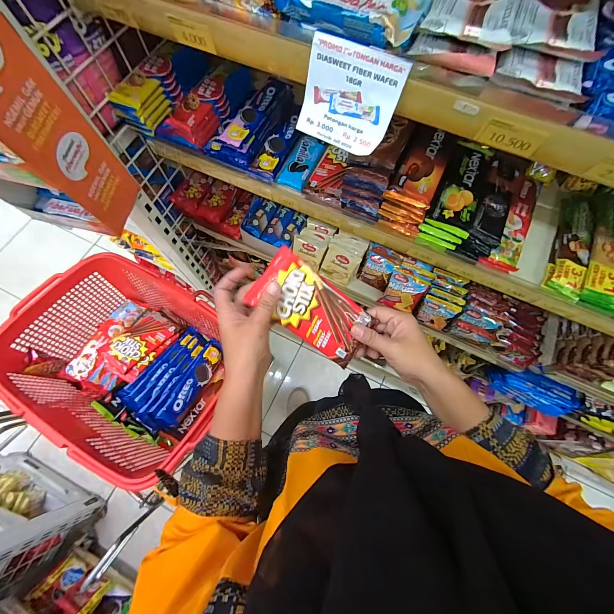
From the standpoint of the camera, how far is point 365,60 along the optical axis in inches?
10.25

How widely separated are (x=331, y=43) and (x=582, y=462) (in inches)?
60.68

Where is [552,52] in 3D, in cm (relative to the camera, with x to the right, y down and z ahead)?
(21.6, -22.4, 24.6)

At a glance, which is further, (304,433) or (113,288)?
(113,288)

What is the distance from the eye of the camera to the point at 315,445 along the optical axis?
1.010 ft

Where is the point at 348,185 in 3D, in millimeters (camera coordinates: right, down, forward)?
(64, -186, 429)

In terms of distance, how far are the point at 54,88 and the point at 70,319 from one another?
436mm

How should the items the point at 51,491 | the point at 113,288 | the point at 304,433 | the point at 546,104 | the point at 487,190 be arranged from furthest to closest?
the point at 51,491 > the point at 113,288 > the point at 487,190 > the point at 304,433 > the point at 546,104

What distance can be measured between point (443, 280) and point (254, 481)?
560 millimetres

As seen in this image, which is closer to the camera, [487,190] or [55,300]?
[487,190]

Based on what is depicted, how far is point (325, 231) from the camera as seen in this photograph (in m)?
0.69

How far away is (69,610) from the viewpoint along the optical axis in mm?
847

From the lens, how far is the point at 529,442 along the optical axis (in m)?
0.30

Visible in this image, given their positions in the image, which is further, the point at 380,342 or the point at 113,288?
the point at 113,288

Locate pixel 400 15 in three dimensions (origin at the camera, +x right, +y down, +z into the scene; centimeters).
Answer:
(8.4, -26.1, 25.1)

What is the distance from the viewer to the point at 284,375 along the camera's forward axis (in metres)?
1.26

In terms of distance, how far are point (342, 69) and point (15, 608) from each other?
1357 millimetres

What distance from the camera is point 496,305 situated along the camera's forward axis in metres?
0.61

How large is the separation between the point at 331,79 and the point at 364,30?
0.05 meters

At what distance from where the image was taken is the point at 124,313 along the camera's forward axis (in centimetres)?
65.4

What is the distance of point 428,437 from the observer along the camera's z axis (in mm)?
313

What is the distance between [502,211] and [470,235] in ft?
0.21

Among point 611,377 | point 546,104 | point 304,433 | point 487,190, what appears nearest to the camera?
point 546,104
